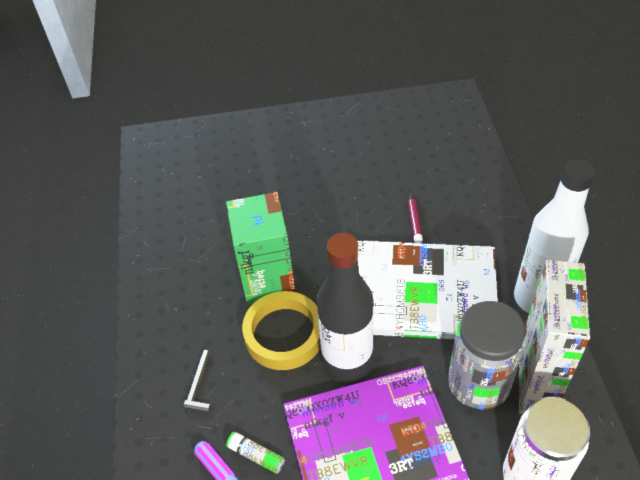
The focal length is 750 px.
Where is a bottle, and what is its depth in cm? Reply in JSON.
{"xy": [556, 230], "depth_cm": 80.6}
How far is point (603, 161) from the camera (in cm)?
192.1
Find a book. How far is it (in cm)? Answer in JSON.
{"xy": [425, 285], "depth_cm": 94.2}
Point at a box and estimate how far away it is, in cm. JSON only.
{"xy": [261, 245], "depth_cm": 86.3}
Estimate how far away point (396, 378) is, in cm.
86.2
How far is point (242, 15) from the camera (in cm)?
238.6
